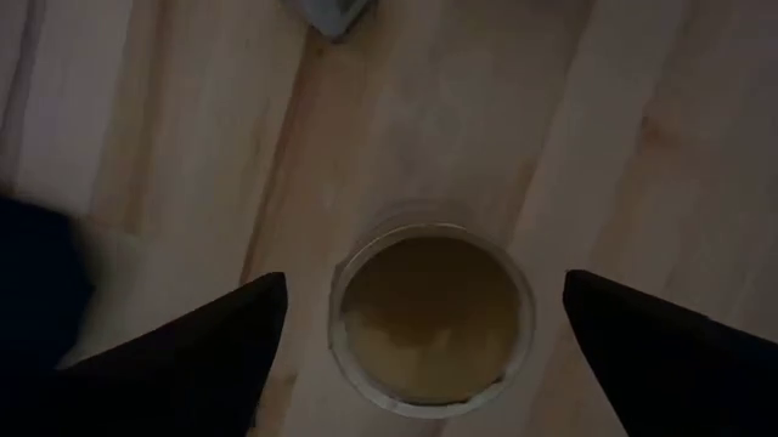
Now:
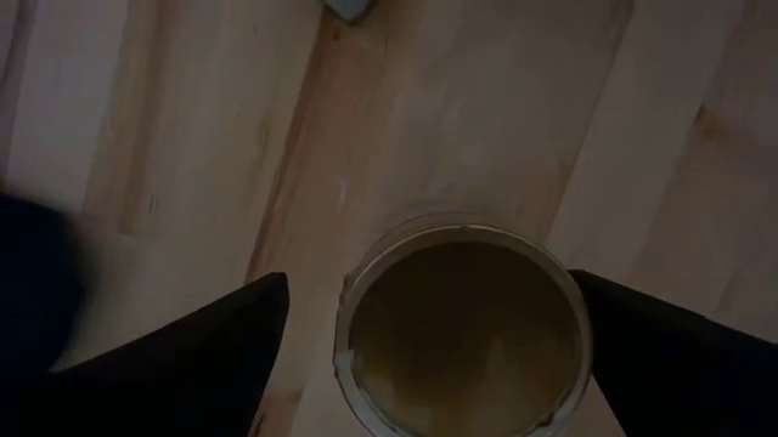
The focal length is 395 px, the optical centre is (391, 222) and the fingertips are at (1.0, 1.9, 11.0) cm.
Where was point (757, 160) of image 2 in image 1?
[694, 162]
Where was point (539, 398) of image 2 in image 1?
[492, 360]
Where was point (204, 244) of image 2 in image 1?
[203, 243]
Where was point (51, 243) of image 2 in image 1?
[61, 245]
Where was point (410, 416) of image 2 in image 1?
[391, 376]
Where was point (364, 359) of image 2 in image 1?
[353, 332]
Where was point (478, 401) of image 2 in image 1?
[442, 367]
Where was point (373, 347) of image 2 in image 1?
[362, 322]
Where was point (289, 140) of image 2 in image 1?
[280, 147]
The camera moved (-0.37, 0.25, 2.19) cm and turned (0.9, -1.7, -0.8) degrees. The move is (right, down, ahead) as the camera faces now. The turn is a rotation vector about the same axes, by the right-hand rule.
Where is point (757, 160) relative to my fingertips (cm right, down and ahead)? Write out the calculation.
Same point in image 1: (694, 162)
Lens distortion: small
Without the rotation = (694, 162) rotated by (-0.9, 1.7, 0.8) degrees = (713, 171)
Disparity in x = 713 - 757 = -44 px
Pixels from centre = 713 - 391 = 322 px
Depth = (focal length · move right - pixels from centre · move ahead) / disparity = (395 · (-0.37) - 322 · 2.19) / (-44) = (-146.15 - 705.18) / (-44) = -851.33 / (-44) = 19.3 cm
Right of the camera ≈ 18.2 cm
Down from the camera ≈ -3.0 cm
From the fingertips = (right, down, depth) - fingertips = (18.2, -3.0, 19.3) - (1.0, 1.9, 11.0) = (17.2, -4.9, 8.3) cm
Between the fingers? no
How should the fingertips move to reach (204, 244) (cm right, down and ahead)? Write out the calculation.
Same point in image 1: (203, 243)
Lens distortion: small, but there's too little parallax to triangulate reliably
Estimated depth ≈ 20.1 cm
Right of the camera = (x - centre x) · depth / focal length = (204 - 391) · 20.1 / 395 = -9.5 cm
Down from the camera = (y - centre y) · depth / focal length = (244 - 222) · 20.1 / 395 = 1.1 cm
From the fingertips = (right, down, depth) - fingertips = (-9.5, 1.1, 20.1) - (1.0, 1.9, 11.0) = (-10.5, -0.8, 9.1) cm
Between the fingers? no
